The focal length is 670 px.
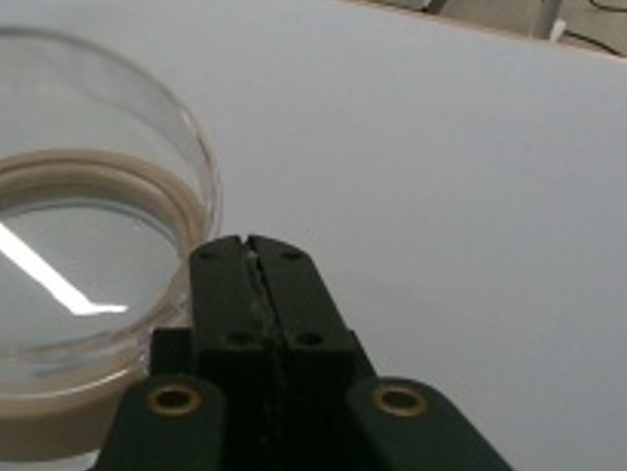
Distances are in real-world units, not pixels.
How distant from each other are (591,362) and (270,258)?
0.18 metres

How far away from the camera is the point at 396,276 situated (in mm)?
273

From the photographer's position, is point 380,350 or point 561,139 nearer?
point 380,350

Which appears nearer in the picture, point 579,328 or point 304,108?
point 579,328

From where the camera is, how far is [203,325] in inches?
3.30

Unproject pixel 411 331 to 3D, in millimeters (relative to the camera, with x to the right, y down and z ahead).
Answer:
(34, 36, 254)

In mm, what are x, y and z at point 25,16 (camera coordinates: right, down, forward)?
(-189, -145, 416)

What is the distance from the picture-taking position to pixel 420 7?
177.8 cm

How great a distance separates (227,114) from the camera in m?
0.35

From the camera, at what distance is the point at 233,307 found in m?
0.09

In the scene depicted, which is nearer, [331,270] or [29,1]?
[331,270]

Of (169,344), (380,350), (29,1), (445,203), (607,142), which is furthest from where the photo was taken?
(29,1)

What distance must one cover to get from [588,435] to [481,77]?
0.22 meters

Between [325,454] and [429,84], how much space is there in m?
0.33

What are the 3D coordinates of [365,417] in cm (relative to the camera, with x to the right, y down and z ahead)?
(0.5, 1.9, 7.0)

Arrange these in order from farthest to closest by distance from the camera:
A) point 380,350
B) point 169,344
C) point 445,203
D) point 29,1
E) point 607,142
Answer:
point 29,1, point 607,142, point 445,203, point 380,350, point 169,344

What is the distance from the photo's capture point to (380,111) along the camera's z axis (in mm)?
359

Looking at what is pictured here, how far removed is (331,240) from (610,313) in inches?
4.17

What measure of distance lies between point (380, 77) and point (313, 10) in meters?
0.09

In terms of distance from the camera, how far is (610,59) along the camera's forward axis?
16.23 inches

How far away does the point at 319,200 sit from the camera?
30.4 centimetres

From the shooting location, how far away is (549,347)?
25.5 centimetres

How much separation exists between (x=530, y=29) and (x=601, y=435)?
1806 millimetres
